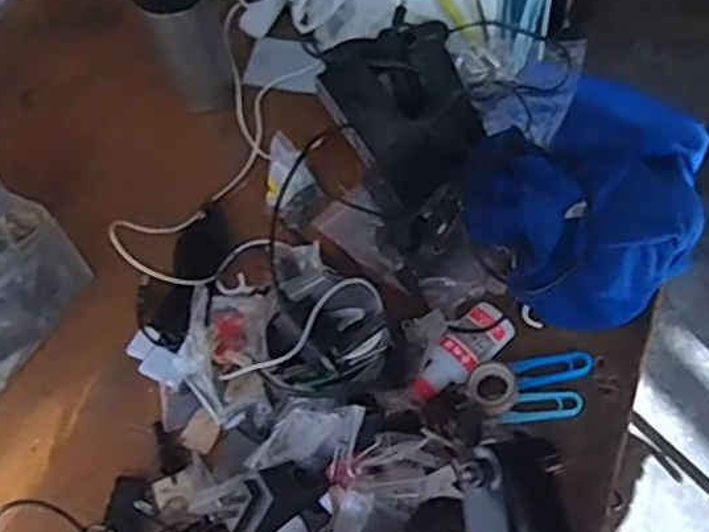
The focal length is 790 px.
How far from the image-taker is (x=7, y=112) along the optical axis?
0.79 m

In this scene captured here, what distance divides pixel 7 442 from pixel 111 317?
0.390 ft

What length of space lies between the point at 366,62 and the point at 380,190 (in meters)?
0.14

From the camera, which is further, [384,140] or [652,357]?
[652,357]

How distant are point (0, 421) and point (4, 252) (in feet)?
0.42

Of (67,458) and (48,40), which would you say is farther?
(48,40)

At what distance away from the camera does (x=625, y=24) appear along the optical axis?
6.204ft

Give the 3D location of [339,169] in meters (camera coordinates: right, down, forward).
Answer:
(-0.010, -0.084, 0.717)

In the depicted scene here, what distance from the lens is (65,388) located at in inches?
25.35

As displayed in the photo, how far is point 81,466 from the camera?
0.60 m

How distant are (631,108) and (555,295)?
201 mm

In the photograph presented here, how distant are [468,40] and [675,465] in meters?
0.85

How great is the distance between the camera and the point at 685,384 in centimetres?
132.1

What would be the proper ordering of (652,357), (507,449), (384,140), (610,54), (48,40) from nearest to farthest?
(507,449)
(384,140)
(48,40)
(652,357)
(610,54)

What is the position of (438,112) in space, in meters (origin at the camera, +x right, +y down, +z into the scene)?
(0.077, -0.135, 0.707)

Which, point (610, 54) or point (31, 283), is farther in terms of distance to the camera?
point (610, 54)

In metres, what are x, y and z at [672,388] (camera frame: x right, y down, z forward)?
(0.563, 0.217, 1.319)

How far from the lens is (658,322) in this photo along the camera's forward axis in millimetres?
1390

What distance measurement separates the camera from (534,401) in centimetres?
58.6

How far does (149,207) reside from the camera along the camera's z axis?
0.72 m

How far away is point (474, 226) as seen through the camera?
641 millimetres

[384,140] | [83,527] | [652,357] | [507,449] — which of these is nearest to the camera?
[507,449]

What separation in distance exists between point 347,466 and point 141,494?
6.21 inches
